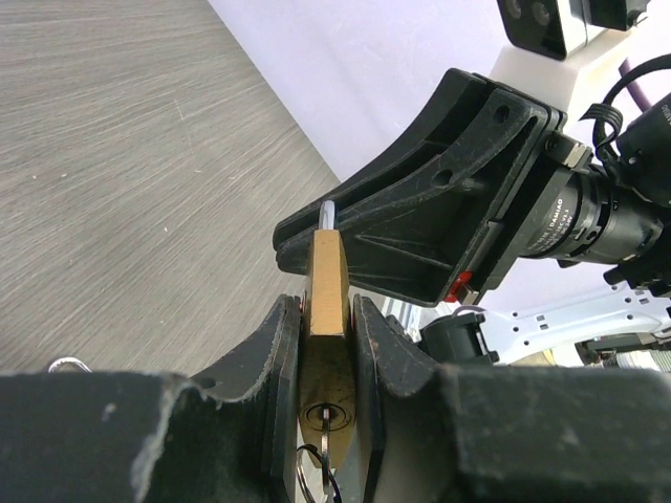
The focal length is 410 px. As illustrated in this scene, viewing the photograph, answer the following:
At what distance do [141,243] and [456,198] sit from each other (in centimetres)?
28.2

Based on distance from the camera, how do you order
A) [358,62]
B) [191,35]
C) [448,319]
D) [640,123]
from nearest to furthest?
[640,123] < [448,319] < [191,35] < [358,62]

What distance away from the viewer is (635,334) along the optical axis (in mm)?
442

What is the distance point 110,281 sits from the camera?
319mm

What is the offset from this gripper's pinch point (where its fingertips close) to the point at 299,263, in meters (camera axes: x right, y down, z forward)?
(-0.013, -0.014, 0.036)

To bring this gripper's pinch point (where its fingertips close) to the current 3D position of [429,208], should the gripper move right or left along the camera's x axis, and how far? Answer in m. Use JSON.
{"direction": "right", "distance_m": 0.045}

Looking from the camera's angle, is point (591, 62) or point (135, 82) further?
point (135, 82)

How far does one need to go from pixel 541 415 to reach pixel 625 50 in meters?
0.185

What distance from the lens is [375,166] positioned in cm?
19.9

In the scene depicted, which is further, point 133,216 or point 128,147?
point 128,147

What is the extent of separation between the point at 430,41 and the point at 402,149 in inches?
20.01

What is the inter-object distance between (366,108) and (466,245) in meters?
0.556

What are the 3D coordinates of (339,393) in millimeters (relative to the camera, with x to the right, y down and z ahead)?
(1, 39, 116)

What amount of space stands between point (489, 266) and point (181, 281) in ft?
0.913

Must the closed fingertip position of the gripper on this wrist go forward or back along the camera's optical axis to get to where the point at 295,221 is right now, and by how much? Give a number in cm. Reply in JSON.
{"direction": "forward", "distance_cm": 4.4}

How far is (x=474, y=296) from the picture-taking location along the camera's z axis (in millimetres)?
198

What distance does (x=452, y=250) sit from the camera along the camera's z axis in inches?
7.55

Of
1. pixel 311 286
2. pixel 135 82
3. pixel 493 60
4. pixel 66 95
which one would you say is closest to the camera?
pixel 311 286

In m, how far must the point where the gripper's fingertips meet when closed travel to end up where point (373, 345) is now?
0.054

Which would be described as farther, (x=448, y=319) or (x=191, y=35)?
(x=191, y=35)

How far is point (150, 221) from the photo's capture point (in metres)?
0.373

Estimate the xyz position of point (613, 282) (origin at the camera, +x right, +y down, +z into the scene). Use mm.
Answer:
(174, 18, 255)

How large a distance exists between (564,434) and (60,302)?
1.081ft

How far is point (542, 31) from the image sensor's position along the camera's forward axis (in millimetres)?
169

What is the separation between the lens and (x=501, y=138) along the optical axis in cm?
16.0

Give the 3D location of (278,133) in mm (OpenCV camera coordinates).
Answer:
(-88, -183, 625)

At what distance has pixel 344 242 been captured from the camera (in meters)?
0.186
